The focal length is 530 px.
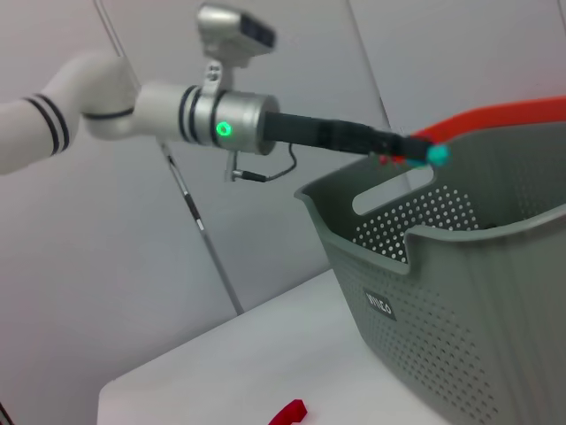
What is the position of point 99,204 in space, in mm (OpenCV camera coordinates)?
(-285, -15, 812)

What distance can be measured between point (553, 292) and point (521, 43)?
404 millimetres

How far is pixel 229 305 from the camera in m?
0.892

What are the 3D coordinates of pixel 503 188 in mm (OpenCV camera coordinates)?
(257, -31, 644)

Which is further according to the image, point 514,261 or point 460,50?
point 460,50

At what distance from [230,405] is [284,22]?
570mm

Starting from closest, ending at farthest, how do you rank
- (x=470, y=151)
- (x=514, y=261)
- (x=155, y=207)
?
(x=514, y=261)
(x=470, y=151)
(x=155, y=207)

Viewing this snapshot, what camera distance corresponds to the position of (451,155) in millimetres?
658

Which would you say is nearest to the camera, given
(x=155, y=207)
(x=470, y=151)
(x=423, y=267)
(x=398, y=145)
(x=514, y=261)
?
(x=514, y=261)

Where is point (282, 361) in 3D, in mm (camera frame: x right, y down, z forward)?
(-8, 186, 676)

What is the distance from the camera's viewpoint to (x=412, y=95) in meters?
0.827

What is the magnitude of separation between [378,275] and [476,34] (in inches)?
15.27

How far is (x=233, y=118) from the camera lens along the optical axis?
19.21 inches

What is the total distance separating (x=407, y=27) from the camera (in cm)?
77.7

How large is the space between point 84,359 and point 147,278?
158mm

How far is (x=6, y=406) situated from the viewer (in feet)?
2.726

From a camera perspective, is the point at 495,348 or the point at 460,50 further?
the point at 460,50

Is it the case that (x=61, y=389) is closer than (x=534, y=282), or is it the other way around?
(x=534, y=282)

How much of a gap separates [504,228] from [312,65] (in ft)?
2.077

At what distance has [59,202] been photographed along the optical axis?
0.797m

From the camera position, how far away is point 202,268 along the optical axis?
87.1 centimetres

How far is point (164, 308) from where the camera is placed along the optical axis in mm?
866

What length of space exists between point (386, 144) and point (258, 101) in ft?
0.400
